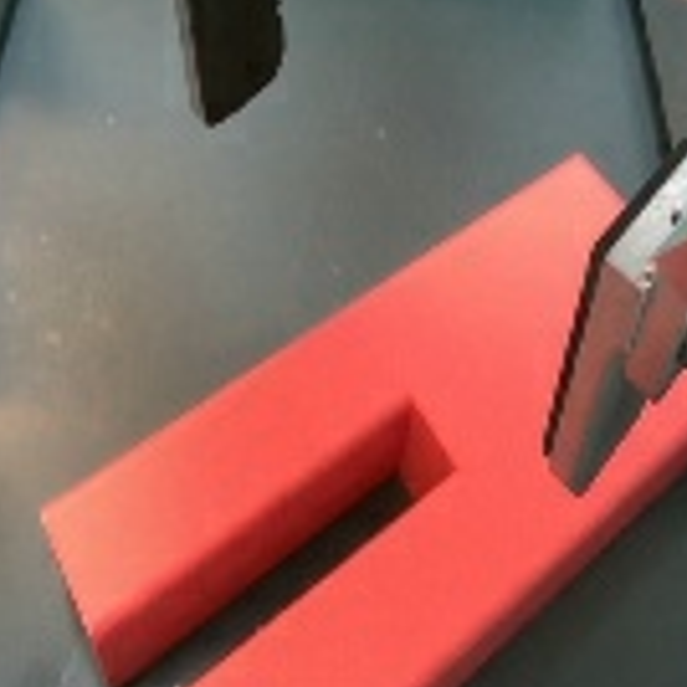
**Question:** From the camera, how far is point [438, 663]? Tell me briefly.
**Answer:** Point [438, 663] lies at roughly 147 millimeters from the camera.

**Question:** Find the real distance, not the image one, between point [633, 248] and point [253, 315]. Answer in a sentence.
**Answer:** The real-world distance between point [633, 248] and point [253, 315] is approximately 118 millimeters.

**Question:** Ranking point [17, 115] and point [633, 248] by distance from the camera, which comes out farther? Answer in a sentence.
**Answer:** As for point [17, 115] and point [633, 248], the farther away is point [17, 115].

**Question:** What's the z-distance of point [443, 438] from the camera? Tell me briefly.
**Answer:** Along the camera's viewing axis, point [443, 438] is 169 millimeters out.

**Question:** Find the depth of point [253, 315]. Tell me briefly.
**Answer:** The distance between the lens and point [253, 315] is 211 millimeters.

**Question:** distance between point [443, 438] and point [392, 94]? Answer in a sentence.
**Answer:** The segment joining point [443, 438] and point [392, 94] has a length of 113 millimeters.

**Question:** Point [392, 94] is how far from the camera? Tell me briefly.
**Answer:** Measured from the camera, point [392, 94] is 254 millimeters away.

**Question:** distance from camera to point [38, 392]? Tell me briefly.
**Answer:** The picture puts point [38, 392] at a depth of 195 millimeters.

